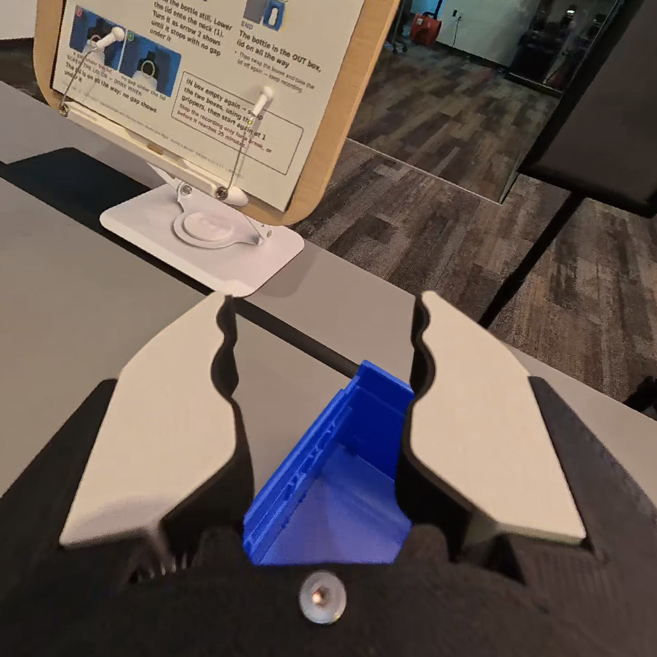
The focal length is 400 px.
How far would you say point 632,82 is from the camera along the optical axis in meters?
0.567

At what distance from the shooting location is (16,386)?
337 millimetres

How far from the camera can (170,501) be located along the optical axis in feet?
0.217

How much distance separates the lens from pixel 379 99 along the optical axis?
141.63 inches

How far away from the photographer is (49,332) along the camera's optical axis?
0.376 metres

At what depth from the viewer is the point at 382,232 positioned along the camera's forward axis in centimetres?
201.4

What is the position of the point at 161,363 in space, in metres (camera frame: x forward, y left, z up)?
(0.096, 0.040, -0.008)

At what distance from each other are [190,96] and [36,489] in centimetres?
37.2

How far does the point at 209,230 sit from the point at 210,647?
20.36 inches

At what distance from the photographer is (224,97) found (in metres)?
0.339

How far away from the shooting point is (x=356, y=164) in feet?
8.245

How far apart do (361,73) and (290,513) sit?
13.24 inches

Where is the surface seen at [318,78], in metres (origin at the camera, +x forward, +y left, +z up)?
(0.309, 0.009, 0.198)

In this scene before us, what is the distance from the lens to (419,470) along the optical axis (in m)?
0.072

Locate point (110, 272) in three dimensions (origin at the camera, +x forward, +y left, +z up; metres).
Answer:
(0.443, 0.243, 0.064)
